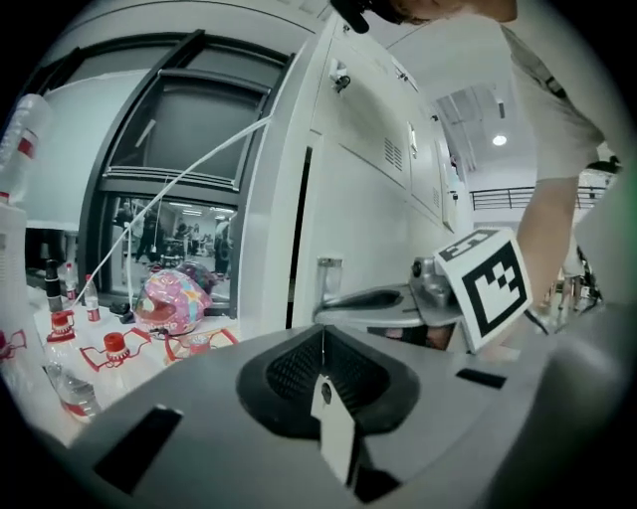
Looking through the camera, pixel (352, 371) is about 7.4 cm away.
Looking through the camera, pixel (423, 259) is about 12.6 cm away.
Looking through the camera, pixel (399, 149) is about 30.2 cm away.
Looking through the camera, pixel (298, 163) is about 17.0 cm away.
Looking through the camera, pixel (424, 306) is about 10.4 cm away.
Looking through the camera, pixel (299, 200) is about 18.0 cm away.
